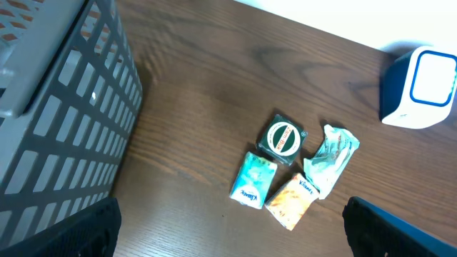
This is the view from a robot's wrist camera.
Input: What is the real-world size of the yellow snack bag at column 289, row 203 at its longest?
Output: 7 cm
Input: Jaw opening for the yellow snack bag at column 289, row 203?
Output: 5 cm
Input: Could you work out the distance between the grey basket at column 68, row 107 and the yellow snack bag at column 289, row 203?
Output: 31 cm
